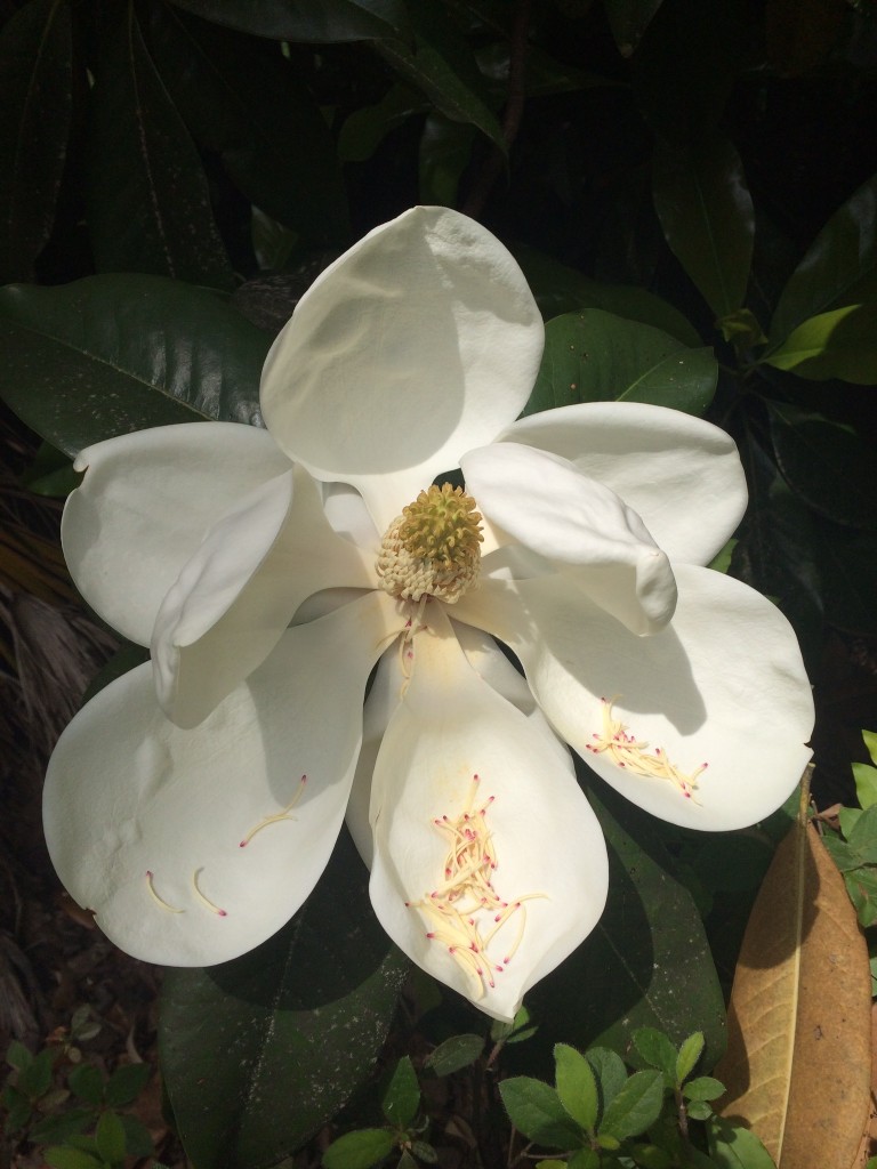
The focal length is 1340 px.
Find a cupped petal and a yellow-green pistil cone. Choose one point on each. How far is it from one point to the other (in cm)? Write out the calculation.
Cupped petal: at (487, 836), depth ≈ 35.9 cm
Yellow-green pistil cone: at (433, 547), depth ≈ 36.5 cm
Difference across the image ≈ 7.9 cm
Depth difference = 36.5 - 35.9 = 0.6 cm
Straight-line distance = √(difference across the image² + depth difference²) = √(7.9² + 0.6²) = 7.9 cm
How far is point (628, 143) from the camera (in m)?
0.53
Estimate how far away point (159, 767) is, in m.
0.34
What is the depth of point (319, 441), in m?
0.36
